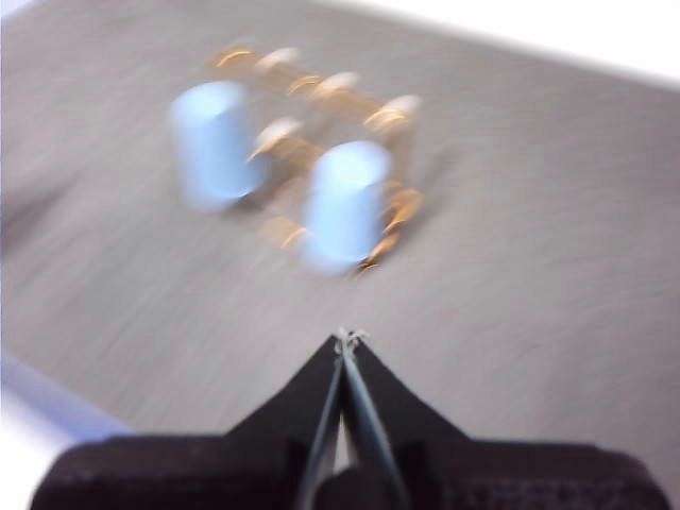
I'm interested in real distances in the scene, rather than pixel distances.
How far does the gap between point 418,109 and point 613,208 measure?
29.6 cm

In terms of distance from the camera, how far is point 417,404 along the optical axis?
3.67 inches

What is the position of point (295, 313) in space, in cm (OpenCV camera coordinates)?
(-5.7, 6.6, 51.9)

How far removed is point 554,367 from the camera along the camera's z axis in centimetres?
48.4

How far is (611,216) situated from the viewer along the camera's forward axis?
0.592 metres

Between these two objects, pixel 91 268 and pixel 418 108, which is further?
pixel 418 108

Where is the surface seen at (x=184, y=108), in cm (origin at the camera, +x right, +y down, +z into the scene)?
(-16.0, -14.1, 47.0)

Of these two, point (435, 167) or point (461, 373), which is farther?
point (435, 167)

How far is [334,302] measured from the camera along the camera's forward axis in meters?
0.528

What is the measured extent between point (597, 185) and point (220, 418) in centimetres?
53.2

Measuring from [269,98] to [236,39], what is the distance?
0.162 metres

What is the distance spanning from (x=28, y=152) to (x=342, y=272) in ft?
1.550

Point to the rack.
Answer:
(320,89)

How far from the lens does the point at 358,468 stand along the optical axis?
102 millimetres

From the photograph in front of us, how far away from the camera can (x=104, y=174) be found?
0.635 metres

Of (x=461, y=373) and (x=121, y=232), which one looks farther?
(x=121, y=232)

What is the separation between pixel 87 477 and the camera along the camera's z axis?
2.05 inches

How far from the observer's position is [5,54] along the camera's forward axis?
78.2cm
